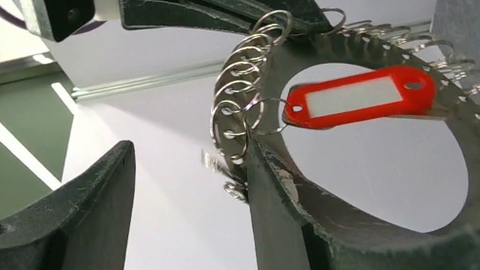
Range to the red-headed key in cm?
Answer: ~15.4 cm.
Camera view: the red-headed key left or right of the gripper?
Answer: Right.
